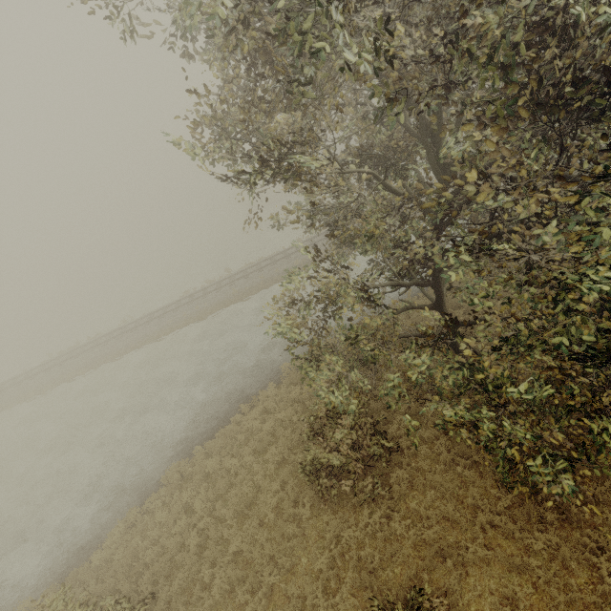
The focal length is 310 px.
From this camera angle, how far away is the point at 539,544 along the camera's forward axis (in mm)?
7293

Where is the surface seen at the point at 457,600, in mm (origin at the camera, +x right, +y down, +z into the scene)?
(3655, 7069, 7332)

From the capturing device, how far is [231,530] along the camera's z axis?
34.1 ft

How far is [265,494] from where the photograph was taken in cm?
1088

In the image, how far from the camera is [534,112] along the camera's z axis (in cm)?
467

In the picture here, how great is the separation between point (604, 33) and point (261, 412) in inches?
586

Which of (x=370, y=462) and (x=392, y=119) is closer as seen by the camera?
(x=392, y=119)

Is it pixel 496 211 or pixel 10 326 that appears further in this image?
pixel 10 326

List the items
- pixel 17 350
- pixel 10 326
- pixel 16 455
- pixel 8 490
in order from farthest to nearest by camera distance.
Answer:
pixel 10 326 → pixel 17 350 → pixel 16 455 → pixel 8 490

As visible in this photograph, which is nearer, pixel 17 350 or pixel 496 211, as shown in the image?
pixel 496 211

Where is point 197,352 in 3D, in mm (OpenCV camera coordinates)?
(-7836, 3418, 22094)

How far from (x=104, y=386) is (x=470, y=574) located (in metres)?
25.2

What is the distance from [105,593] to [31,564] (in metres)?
5.54

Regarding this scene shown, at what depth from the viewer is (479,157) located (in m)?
6.17

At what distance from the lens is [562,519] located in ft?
25.5

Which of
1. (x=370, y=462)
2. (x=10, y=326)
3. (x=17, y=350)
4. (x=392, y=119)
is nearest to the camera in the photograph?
(x=392, y=119)

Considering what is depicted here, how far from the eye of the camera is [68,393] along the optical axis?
24781 mm

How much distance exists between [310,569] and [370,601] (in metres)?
1.78

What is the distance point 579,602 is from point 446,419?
178 inches

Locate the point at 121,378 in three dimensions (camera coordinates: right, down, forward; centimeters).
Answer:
(-1408, 560, 2341)

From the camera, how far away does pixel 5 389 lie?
27.7 m

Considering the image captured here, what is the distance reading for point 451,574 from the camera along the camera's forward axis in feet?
25.4
